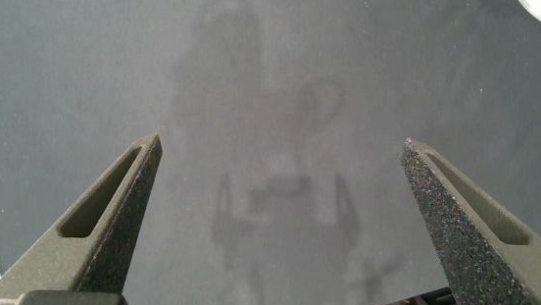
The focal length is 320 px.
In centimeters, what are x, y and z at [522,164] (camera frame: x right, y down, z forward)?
(22.3, 1.0, 29.1)

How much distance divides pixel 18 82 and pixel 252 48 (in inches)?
9.25

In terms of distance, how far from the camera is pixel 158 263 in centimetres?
29.3

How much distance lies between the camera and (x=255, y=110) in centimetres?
29.7

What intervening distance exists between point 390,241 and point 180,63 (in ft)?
0.837

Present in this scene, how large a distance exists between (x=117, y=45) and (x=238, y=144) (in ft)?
0.505

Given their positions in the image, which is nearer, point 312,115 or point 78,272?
point 78,272

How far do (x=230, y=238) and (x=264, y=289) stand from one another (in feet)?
0.183

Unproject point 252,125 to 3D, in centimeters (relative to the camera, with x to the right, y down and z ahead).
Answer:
(-1.7, -2.6, 29.7)

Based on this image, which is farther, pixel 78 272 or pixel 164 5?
pixel 164 5

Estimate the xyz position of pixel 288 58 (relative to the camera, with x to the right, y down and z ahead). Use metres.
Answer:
(0.017, -0.088, 0.298)

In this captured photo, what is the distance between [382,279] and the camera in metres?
0.289

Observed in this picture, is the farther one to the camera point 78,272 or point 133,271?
point 133,271

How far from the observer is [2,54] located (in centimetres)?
30.3

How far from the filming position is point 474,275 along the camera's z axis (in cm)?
8.5

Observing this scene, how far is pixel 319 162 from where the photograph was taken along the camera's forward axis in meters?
0.294

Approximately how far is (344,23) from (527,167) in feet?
0.681

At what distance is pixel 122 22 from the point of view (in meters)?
0.303

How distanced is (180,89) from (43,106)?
0.454 ft

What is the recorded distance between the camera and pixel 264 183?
295 mm

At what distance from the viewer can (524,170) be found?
11.45 inches
